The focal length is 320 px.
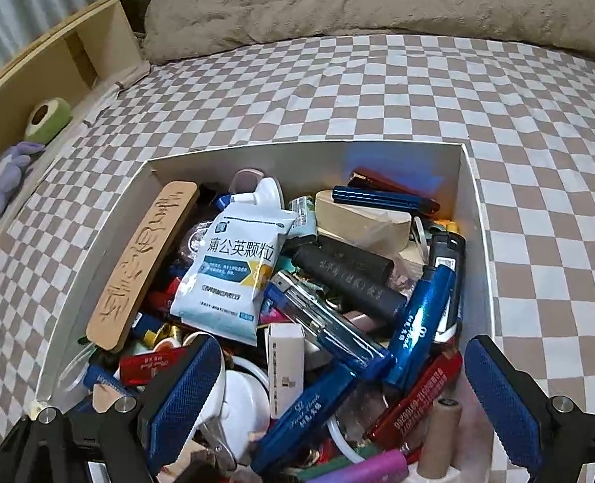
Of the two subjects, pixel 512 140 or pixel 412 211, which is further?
pixel 512 140

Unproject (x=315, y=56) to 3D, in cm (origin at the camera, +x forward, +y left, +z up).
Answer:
(59.8, -2.7, 39.7)

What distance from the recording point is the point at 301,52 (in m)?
0.633

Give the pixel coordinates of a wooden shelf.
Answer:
(35, 68)

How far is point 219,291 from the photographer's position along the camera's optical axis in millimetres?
203

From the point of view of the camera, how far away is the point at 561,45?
0.439 meters

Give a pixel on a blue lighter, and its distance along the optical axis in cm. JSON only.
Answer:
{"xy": [418, 317], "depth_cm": 16.6}

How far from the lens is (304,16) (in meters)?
0.651

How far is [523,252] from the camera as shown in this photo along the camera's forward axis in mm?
250

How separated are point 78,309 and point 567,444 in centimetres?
31.3

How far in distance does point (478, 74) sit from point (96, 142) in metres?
0.804

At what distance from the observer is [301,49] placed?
2.123ft

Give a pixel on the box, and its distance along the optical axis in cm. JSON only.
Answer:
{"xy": [474, 226], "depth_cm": 17.3}

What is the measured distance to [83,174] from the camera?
0.530 metres

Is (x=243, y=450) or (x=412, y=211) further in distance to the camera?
(x=412, y=211)

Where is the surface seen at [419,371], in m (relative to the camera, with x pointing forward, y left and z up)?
(0.156, -0.066, -0.073)

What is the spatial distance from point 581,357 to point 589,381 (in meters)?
0.024

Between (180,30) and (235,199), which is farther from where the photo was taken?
(180,30)

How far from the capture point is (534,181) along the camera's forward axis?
0.960 feet

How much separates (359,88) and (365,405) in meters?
0.476
